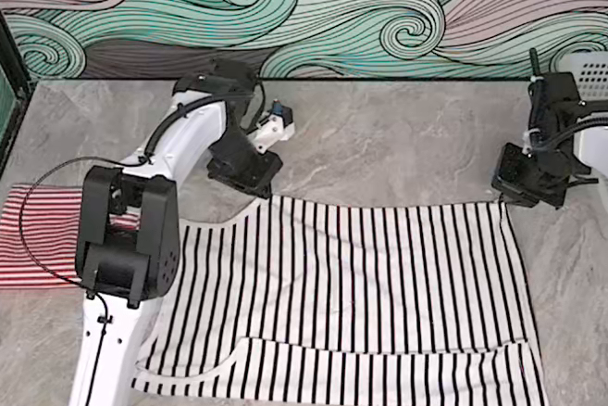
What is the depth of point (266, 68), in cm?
125.2
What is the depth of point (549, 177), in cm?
89.7
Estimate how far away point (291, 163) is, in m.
1.117
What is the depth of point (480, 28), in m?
1.196
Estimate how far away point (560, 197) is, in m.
0.940
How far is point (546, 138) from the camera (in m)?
0.816
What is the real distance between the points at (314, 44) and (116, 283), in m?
0.636
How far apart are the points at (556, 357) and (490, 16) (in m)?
0.575
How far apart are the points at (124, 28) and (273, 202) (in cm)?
40.1
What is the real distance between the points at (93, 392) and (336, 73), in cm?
76.3
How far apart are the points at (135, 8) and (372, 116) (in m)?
0.452
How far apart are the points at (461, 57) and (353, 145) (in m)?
0.279
